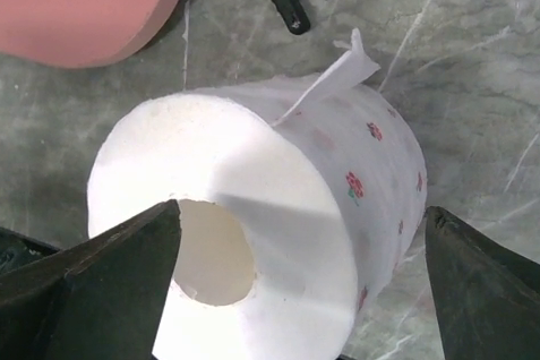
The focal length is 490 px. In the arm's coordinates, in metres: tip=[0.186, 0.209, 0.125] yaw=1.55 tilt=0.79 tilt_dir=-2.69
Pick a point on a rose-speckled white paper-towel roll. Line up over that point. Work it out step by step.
Rose-speckled white paper-towel roll: pixel (283, 156)
Where the gripper would land: (301, 211)
Gap right in the image ≈ -0.005 m
Gap up in the image ≈ 0.017 m
Image right, in the arm's axes = (cos(yaw), sin(yaw)) = (cos(1.55), sin(1.55)) = (0.021, 1.000)
Image up, in the arm's axes = (-sin(yaw), cos(yaw)) = (-1.000, 0.021)
Move = gap right · image right + gap up · image up = -0.005 · (0.021, 1.000) + 0.017 · (-1.000, 0.021) = (-0.017, -0.005) m
Goal = tip + move = (0.186, 0.209) + (-0.017, -0.005) = (0.169, 0.204) m
Distance to move = √((-0.017)² + (-0.005)²) = 0.018 m
Lined up before the move (within 0.02 m)? 0.018 < 0.02, so yes
